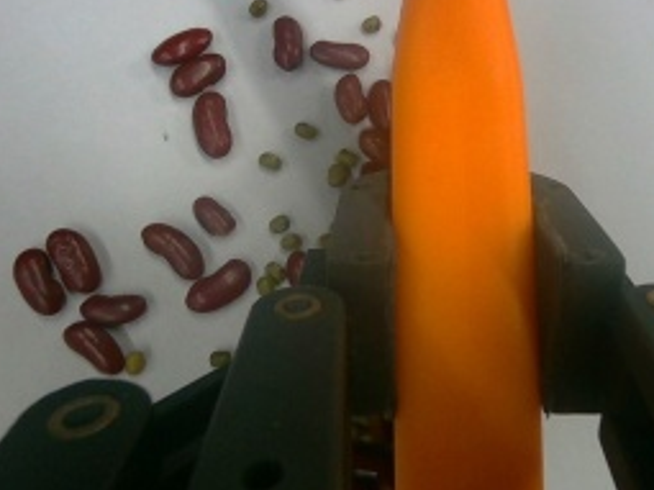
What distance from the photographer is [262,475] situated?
2.03 inches

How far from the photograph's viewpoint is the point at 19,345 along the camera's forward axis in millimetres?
136

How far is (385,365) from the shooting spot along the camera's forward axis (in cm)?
7.9

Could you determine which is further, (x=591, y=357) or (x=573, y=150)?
(x=573, y=150)

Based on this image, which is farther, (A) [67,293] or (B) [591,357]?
(A) [67,293]

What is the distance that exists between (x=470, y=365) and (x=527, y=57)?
0.387ft

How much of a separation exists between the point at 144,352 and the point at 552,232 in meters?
0.10

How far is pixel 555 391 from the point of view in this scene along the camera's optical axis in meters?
0.08

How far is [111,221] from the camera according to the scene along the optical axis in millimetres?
141

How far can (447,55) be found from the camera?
0.246 ft

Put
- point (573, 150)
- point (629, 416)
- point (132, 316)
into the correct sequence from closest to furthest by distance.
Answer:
point (629, 416) < point (132, 316) < point (573, 150)

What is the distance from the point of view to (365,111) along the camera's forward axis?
0.15 m

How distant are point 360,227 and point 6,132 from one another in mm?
100

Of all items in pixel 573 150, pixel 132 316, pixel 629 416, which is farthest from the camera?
pixel 573 150

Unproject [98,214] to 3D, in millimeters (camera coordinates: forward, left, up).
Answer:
(141, 53, 7)

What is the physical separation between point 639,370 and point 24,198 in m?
0.13

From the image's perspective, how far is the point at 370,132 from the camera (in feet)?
0.49

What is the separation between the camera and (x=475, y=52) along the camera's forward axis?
74 millimetres

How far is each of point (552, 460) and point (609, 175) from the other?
84mm

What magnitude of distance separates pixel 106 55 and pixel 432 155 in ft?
0.34

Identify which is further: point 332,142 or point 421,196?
point 332,142

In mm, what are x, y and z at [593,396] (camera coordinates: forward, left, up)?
(77, -39, -22)

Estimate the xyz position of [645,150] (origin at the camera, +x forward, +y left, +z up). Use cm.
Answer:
(16.1, -9.9, 3.0)
